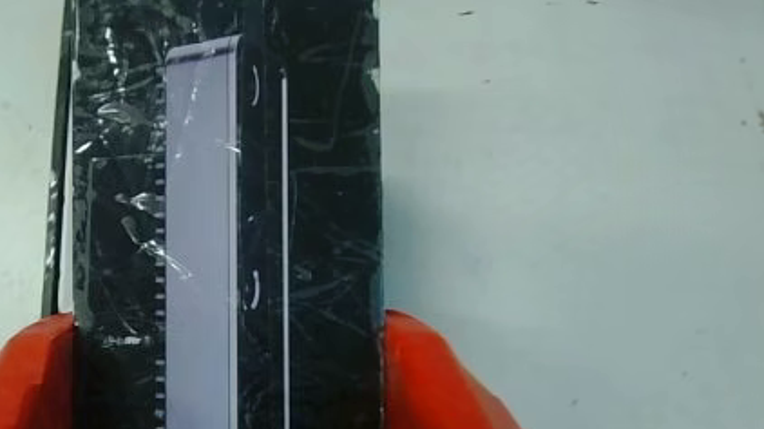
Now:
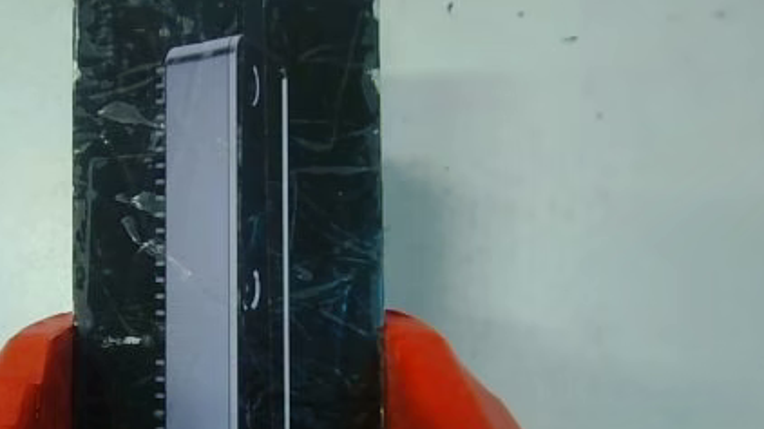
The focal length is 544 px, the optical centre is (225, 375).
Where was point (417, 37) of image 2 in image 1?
hidden
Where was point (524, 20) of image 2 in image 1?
[405, 1]
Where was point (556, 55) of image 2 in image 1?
[432, 34]
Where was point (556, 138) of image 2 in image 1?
[430, 107]
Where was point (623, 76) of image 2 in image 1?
[487, 56]
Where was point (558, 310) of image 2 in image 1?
[429, 256]
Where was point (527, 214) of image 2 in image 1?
[405, 172]
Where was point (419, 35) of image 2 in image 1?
hidden
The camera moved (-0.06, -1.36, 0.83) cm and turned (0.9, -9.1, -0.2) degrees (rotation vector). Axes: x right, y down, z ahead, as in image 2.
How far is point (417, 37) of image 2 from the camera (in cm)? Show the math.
Match in image 1: hidden, so can't triangulate
Depth by eye ≈ 14.5 cm
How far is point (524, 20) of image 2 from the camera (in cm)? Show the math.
Match in image 1: (405, 1)
Lens distortion: small
Corrected for the turn = (405, 1) rotated by (-0.9, 9.1, 0.2) degrees = (506, -11)
Parallax in y = -11 - 20 = -31 px
Pixels from centre = -11 - 375 = -386 px
Depth = (focal length * move down - pixels from centre * move ahead) / parallax = (544 * (-1.36) - (-386) * 0.83) / (-31) = (-739.84 - (-320.38)) / (-31) = -419.46 / (-31) = 13.5 cm
